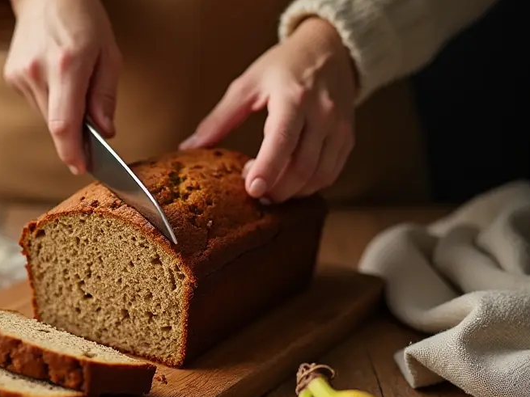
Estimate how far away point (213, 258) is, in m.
0.918
